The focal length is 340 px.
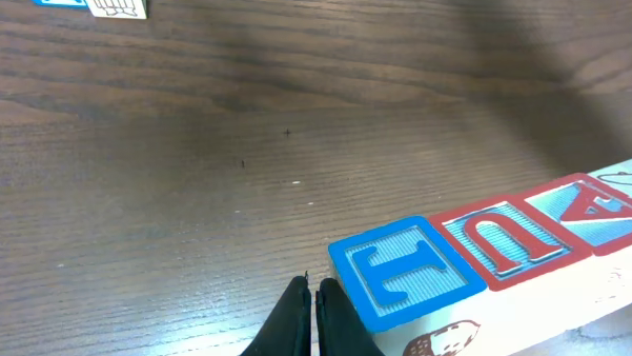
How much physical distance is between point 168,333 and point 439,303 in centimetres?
18.3

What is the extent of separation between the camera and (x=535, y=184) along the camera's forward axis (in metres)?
0.305

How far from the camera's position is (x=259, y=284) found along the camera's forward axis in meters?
0.222

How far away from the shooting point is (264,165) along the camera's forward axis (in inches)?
9.16

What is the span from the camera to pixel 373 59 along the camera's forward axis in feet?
0.885

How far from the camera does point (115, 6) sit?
20.3 cm

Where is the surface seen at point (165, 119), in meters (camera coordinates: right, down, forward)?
(-0.096, -0.037, 0.217)

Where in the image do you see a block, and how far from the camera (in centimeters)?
[597,212], 9.6 centimeters

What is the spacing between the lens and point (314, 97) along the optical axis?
250 mm

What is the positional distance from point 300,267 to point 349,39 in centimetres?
17.5

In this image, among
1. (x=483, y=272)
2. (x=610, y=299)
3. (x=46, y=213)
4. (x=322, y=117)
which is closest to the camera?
(x=483, y=272)

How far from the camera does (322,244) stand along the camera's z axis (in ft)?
0.780

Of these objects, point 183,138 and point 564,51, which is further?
point 564,51

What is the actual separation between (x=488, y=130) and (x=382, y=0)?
0.143 metres

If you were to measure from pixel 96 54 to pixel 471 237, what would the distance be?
233 millimetres

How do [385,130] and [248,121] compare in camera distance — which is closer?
[248,121]

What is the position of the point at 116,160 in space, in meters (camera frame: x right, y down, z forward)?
(-0.121, -0.011, 0.206)

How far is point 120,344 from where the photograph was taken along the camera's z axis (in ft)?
0.638
